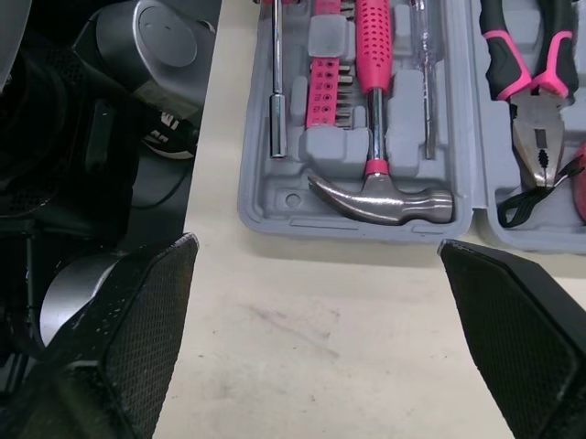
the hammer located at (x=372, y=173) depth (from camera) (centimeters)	19.3
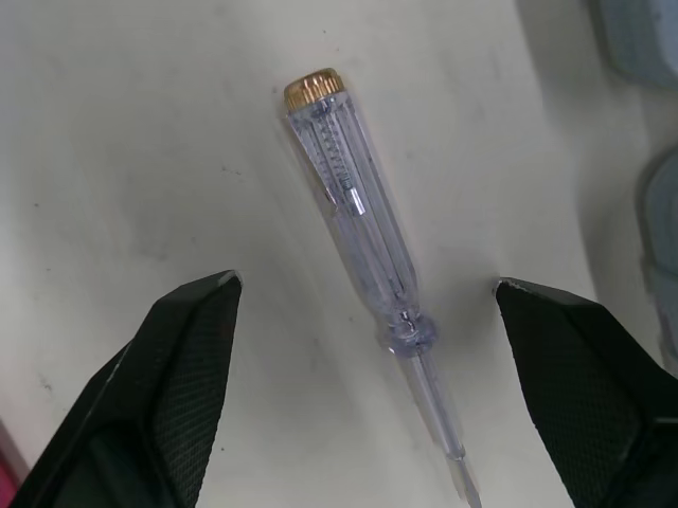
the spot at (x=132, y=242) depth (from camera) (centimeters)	9.7
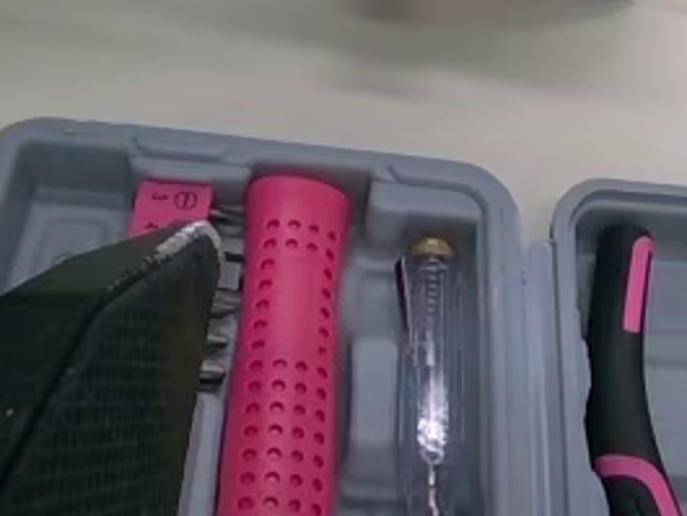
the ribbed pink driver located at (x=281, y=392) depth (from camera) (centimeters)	20.9
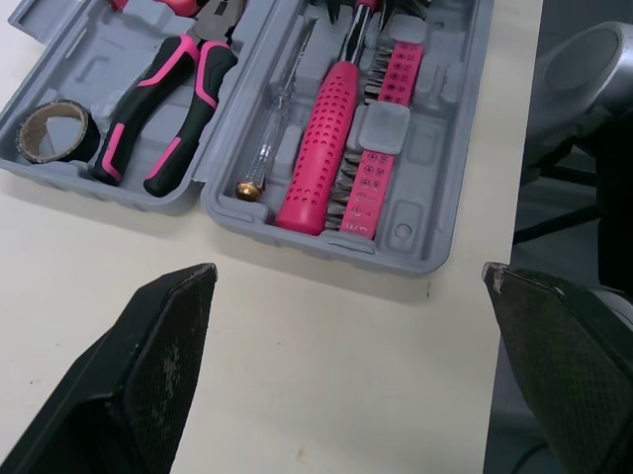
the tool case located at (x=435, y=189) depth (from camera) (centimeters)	20.0
